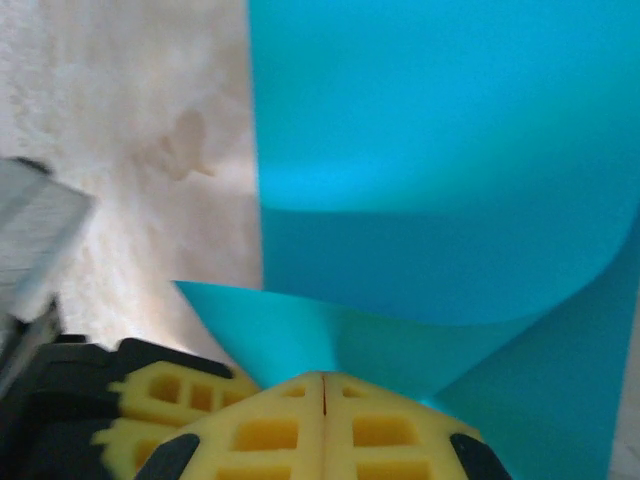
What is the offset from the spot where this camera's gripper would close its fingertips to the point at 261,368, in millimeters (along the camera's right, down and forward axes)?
(-18, 0, 20)

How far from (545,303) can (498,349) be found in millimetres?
14

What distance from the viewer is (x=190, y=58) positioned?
14.6 centimetres

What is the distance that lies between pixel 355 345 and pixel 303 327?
0.016m

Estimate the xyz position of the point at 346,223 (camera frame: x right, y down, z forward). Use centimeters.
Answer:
(0.7, -0.6, 10.5)

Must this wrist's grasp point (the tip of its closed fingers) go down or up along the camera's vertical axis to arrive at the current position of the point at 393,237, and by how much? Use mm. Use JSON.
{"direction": "up", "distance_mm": 37}

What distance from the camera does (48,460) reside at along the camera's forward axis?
0.094 metres

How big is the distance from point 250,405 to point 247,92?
0.095 meters

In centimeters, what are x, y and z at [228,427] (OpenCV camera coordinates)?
(-1.6, 3.1, 6.6)

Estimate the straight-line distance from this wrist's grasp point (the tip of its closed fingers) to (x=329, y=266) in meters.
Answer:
0.035

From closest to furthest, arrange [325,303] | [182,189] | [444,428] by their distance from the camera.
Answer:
[444,428] → [325,303] → [182,189]

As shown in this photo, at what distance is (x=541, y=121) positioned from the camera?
0.225ft

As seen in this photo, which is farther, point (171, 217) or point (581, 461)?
point (171, 217)

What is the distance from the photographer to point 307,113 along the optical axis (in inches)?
4.27

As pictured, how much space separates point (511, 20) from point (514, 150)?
0.023m

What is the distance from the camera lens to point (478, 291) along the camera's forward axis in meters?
0.082

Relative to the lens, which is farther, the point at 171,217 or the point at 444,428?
the point at 171,217

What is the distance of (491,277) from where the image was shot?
0.079 m

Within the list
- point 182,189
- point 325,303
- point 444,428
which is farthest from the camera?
point 182,189

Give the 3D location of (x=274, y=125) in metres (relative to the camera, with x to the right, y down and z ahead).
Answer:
(-0.014, -0.036, 0.119)

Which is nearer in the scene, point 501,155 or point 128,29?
point 501,155

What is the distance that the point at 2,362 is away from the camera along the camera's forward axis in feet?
0.345

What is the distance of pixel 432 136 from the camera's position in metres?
0.084

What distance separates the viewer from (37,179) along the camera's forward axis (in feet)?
0.259

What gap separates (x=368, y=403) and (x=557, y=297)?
0.131 ft

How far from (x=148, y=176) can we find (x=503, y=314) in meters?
0.170

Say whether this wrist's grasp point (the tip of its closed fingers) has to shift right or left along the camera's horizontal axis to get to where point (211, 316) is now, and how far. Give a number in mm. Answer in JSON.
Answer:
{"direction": "left", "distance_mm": 36}
